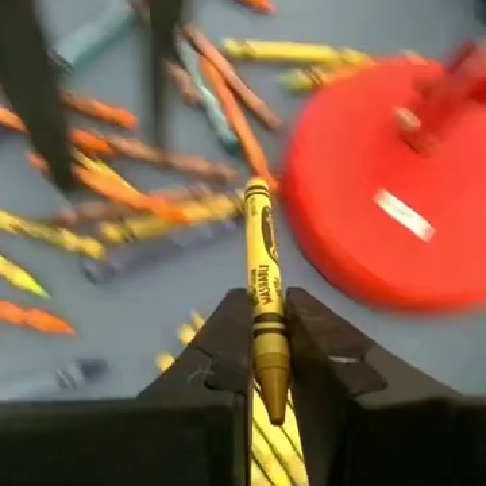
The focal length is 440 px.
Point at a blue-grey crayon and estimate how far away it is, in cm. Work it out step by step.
Pixel: (134, 257)
Endpoints: (85, 274), (235, 220)
Apparent size = sqrt((235 - 85)^2 + (274 - 220)^2) = 159 px
Real size ≈ 8.2 cm
Distance = focal length * real size / apparent size = 440 * 8.2 / 159 = 22.7 cm
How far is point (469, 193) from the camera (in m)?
0.229
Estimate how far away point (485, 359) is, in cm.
23.4
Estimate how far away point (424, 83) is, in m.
0.247
